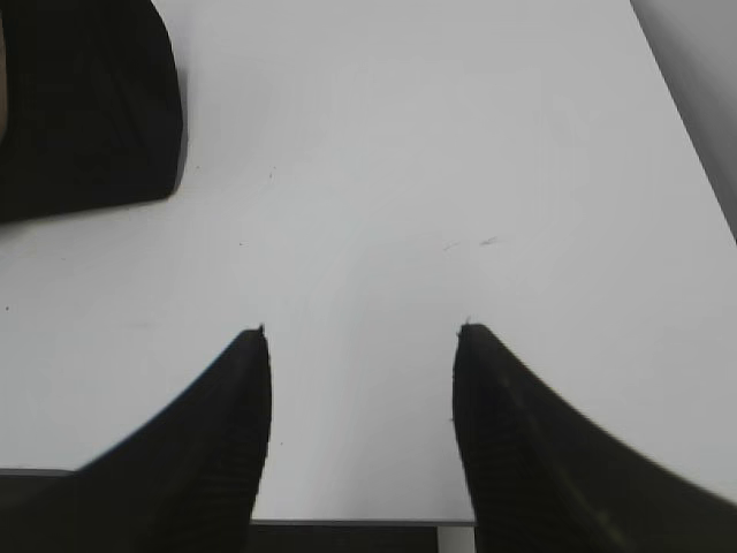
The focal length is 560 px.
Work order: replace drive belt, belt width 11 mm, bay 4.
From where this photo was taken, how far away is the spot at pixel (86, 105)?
35.0 cm, roughly.
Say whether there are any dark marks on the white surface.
Yes, there are a few small dark marks on the white surface.
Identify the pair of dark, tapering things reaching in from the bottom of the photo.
They are the two fingers of a gripper.
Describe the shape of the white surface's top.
It is flat and looks roughly rectangular, with straight edges.
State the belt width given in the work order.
11 mm
